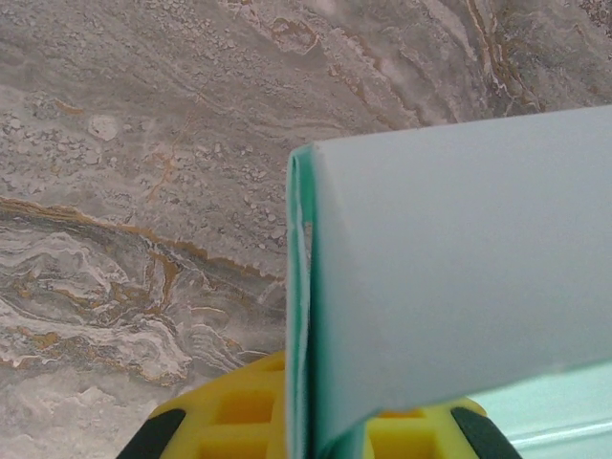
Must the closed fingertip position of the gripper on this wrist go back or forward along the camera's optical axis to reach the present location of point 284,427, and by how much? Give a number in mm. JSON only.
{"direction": "back", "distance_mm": 36}

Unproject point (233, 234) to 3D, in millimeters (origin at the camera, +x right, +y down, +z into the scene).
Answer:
(-34, 2, 164)

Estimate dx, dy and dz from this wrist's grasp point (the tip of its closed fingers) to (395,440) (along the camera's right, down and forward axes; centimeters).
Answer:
(1.2, -0.2, -3.5)

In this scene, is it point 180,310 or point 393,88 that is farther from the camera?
point 393,88

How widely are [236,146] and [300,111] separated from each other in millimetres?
35

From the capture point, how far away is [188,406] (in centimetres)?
6.4

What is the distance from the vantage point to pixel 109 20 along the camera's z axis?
0.150 m

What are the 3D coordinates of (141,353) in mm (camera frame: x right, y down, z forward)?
(-68, 50, 150)

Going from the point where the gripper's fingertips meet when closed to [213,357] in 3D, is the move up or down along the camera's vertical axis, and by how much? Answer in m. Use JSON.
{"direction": "down", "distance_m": 0.019}

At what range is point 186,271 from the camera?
0.157m

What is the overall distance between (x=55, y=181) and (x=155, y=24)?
0.076 m

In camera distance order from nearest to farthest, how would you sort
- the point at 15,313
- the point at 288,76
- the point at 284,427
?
the point at 284,427 → the point at 15,313 → the point at 288,76

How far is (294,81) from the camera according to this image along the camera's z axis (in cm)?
17.5

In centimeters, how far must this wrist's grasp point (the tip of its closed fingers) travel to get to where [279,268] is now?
8.0

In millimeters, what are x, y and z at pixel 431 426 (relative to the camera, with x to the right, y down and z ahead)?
(19, 30, 57)

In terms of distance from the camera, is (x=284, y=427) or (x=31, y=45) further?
(x=31, y=45)

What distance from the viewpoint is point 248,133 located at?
0.549 ft

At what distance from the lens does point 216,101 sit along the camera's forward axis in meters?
0.163

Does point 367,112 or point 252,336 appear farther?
point 367,112

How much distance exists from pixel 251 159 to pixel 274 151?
11 mm

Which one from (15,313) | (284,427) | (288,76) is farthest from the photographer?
(288,76)

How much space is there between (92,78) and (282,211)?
0.093m

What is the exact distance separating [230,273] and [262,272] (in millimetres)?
14

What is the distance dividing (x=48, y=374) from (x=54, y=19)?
5.35 inches

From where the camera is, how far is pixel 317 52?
17.9 cm

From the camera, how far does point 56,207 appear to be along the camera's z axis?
14.2 centimetres

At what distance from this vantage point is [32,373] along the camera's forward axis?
13.8 centimetres
